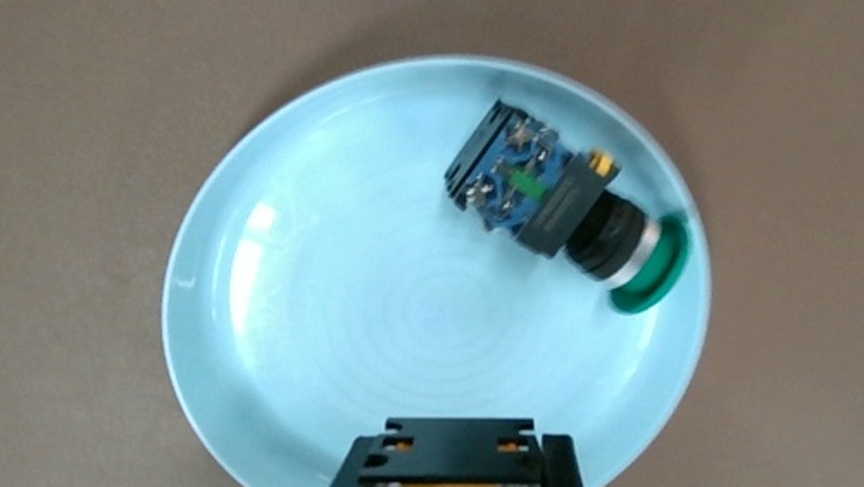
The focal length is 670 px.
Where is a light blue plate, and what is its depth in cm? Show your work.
Location: (337, 303)
Endpoints: (164, 291), (708, 264)
Size in the image = sqrt((708 - 164)**2 + (291 - 264)**2) = 545 px
True size ~ 18.0 cm
Depth = focal length * true size / size in the image = 670 * 18.0 / 545 = 22.1 cm
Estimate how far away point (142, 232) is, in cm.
21.9
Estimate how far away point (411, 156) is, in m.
0.223
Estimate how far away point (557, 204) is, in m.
0.206
